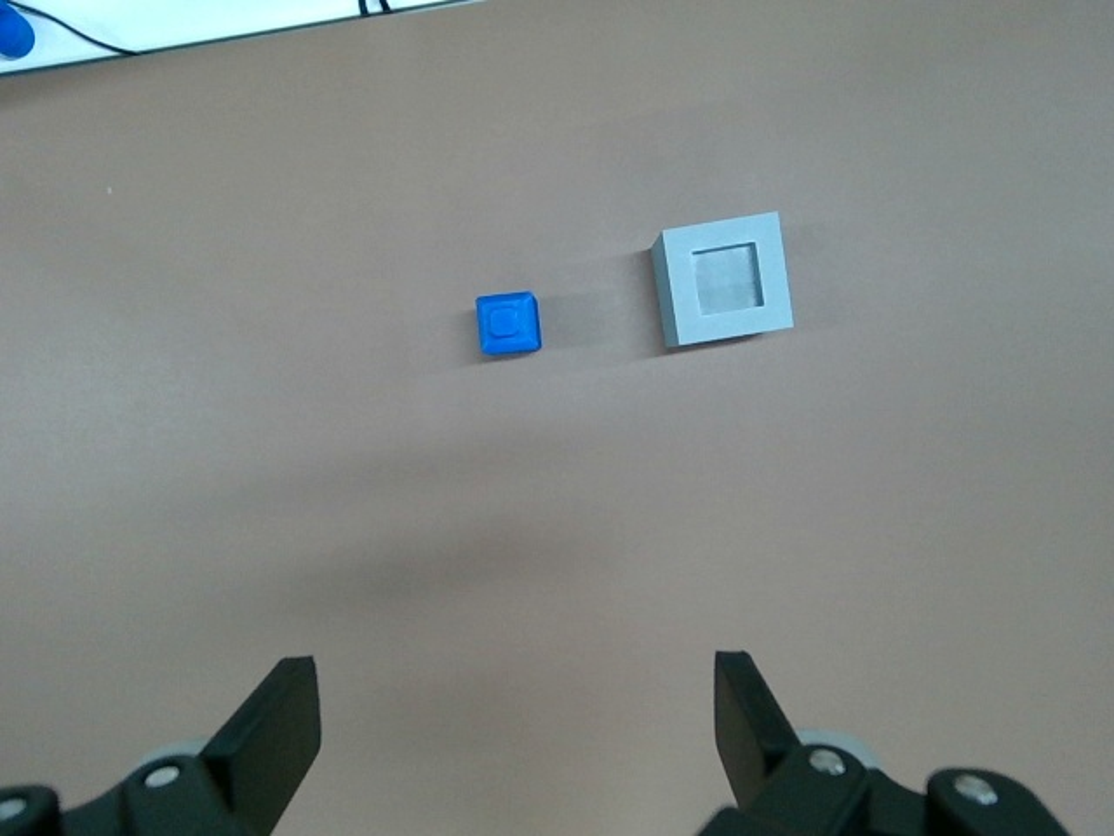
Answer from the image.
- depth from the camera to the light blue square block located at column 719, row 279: 52.6 centimeters
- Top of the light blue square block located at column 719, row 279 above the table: 7.7 centimeters
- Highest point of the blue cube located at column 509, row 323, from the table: 7.2 centimeters
